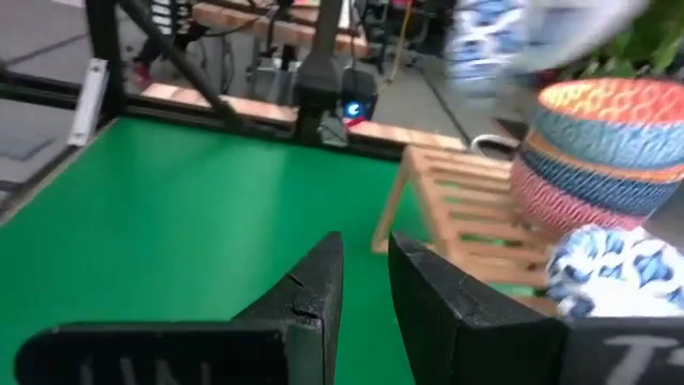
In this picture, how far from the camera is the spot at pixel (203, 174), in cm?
57.4
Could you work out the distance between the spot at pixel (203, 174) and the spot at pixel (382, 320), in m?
0.366
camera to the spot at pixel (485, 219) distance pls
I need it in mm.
336
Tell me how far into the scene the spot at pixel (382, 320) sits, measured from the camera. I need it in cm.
41.8
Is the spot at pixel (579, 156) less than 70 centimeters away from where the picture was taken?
yes
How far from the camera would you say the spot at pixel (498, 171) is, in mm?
419
